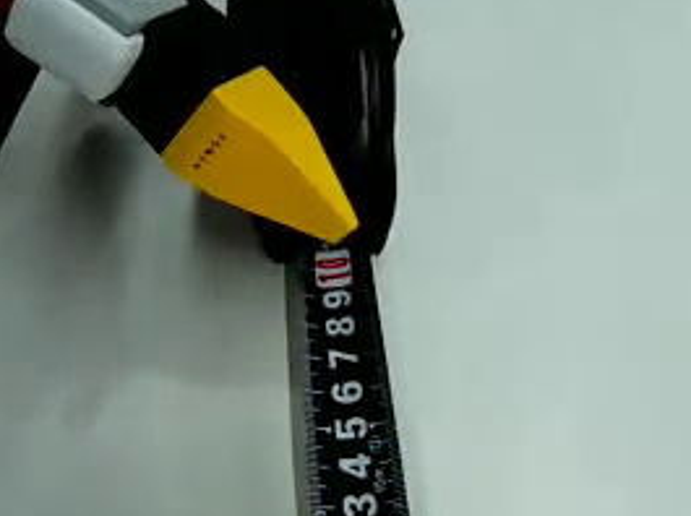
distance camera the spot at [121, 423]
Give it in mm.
143mm

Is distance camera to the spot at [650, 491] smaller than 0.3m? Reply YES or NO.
YES

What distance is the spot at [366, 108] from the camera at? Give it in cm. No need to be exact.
15cm

